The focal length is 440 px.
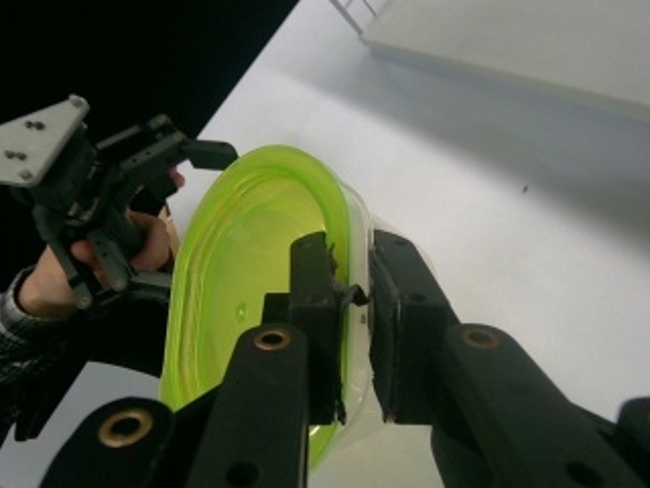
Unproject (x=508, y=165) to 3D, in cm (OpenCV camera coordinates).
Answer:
(8.6, -3.7, 21.0)

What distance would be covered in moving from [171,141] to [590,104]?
0.796 ft

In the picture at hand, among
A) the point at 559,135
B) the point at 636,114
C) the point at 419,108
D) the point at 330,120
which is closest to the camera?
the point at 636,114

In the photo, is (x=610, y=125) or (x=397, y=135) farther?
(x=397, y=135)

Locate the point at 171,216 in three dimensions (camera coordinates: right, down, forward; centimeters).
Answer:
(-15.7, -2.8, 44.7)

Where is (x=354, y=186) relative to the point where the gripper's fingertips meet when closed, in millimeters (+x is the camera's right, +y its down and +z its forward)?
(13, -43, 167)

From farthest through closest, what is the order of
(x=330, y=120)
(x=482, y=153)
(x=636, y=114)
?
(x=330, y=120), (x=482, y=153), (x=636, y=114)

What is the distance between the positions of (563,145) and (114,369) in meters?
0.402

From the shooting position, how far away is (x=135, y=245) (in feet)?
1.035

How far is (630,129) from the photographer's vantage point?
0.180m

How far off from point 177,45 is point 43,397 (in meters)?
0.884

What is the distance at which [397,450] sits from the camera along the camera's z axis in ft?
0.614

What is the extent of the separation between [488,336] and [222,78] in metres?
1.175

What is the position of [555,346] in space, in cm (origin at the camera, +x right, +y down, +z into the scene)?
(8.5, 3.8, 16.4)

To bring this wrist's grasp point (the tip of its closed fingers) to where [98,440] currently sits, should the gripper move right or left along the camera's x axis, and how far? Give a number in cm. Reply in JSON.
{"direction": "left", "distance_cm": 3.2}

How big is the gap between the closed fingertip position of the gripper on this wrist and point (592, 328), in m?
0.104

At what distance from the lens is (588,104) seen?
18.7 cm

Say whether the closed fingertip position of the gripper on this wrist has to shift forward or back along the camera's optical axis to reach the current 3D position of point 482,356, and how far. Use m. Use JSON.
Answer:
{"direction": "back", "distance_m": 0.046}

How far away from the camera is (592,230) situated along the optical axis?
6.83 inches

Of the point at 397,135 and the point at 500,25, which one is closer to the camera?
the point at 500,25

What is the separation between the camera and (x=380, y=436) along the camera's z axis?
19.5 centimetres

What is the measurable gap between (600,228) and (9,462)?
0.581m

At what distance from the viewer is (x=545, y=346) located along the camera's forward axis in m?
0.166

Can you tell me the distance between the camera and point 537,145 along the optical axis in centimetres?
20.5

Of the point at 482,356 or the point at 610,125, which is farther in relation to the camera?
the point at 610,125

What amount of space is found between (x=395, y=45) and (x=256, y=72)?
0.220 m

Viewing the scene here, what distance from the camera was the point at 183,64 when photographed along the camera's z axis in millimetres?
1071
